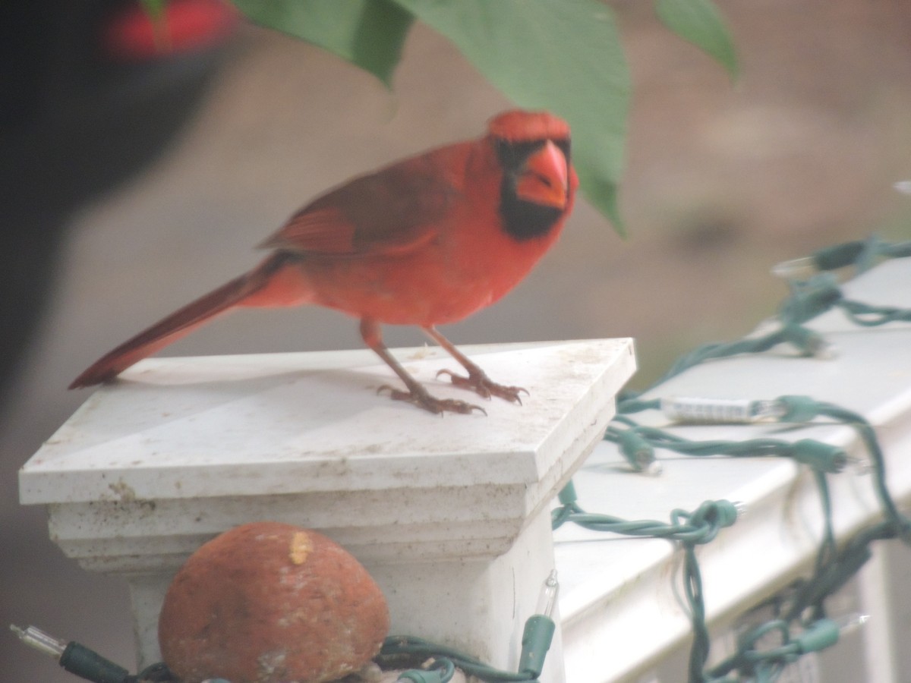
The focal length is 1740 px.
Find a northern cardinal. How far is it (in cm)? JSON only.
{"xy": [405, 249], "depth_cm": 60.2}
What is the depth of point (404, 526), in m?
0.543
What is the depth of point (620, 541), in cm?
72.1
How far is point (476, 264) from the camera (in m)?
0.595
